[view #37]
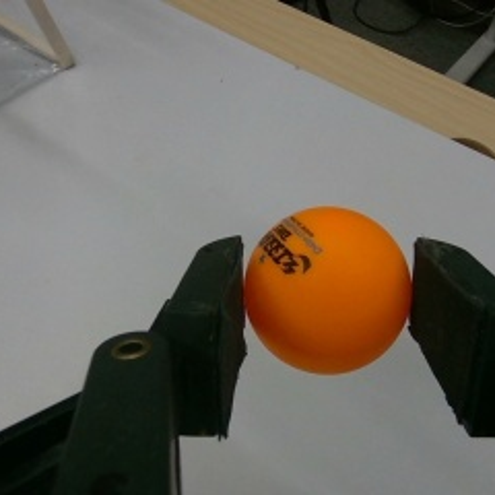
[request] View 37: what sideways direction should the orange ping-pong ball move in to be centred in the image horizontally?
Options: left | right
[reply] left
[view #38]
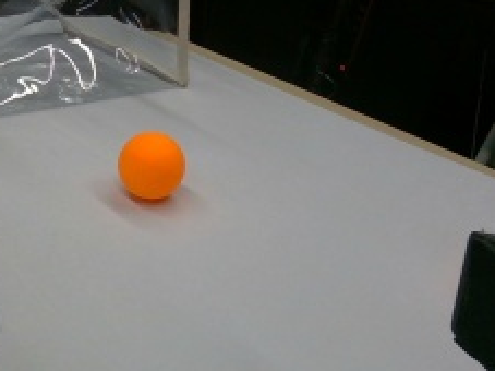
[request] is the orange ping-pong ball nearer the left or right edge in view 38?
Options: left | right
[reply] left
